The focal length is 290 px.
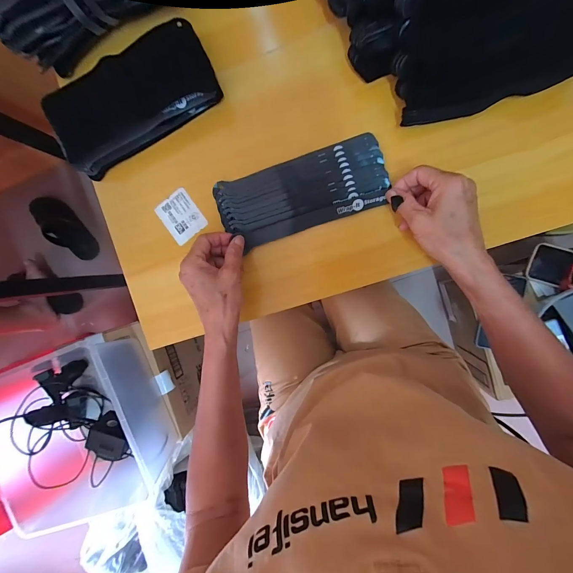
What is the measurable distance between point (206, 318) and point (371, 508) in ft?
0.705

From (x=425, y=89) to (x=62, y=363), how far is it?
2.765 ft

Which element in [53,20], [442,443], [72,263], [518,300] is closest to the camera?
[442,443]

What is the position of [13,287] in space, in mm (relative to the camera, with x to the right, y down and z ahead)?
(-814, 4, 869)

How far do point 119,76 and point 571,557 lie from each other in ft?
1.747

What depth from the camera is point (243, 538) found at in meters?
0.213

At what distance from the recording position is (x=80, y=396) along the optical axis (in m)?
0.655

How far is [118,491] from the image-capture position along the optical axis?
69.8 centimetres

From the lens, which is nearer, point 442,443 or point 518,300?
point 442,443

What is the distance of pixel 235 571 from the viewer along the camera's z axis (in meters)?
0.196

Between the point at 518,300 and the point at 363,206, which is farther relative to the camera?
the point at 363,206

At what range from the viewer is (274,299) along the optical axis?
15.92 inches

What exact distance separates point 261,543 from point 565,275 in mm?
734

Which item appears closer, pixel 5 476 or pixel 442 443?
pixel 442 443

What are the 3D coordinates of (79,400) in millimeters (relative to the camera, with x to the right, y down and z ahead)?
(-460, 254, 649)

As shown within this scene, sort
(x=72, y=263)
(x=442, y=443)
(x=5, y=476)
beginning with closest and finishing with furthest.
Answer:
(x=442, y=443) < (x=5, y=476) < (x=72, y=263)

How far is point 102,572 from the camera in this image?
70.0cm

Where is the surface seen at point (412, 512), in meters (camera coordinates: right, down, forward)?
(0.076, 0.136, 0.176)

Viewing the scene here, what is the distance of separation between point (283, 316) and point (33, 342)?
0.960 meters

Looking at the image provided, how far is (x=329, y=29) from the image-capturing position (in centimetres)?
34.2

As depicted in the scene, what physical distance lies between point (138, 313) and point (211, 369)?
0.159 m

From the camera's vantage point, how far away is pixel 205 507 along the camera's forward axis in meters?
0.290

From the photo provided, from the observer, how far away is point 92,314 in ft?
3.493
